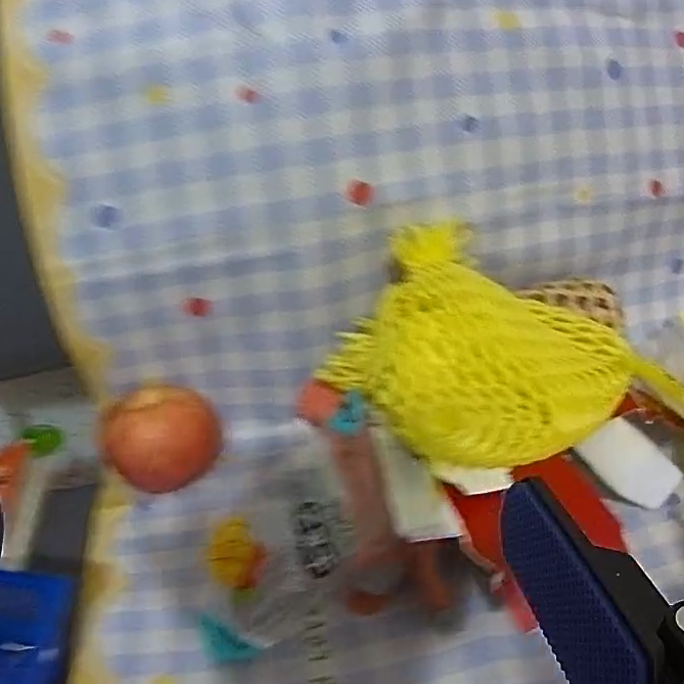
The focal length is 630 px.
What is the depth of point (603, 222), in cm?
42.1
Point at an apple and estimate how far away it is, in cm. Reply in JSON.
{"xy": [160, 439], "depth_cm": 40.1}
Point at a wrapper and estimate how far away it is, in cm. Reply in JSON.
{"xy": [306, 566], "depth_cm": 28.6}
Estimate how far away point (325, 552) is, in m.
0.282
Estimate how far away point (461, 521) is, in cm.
26.5
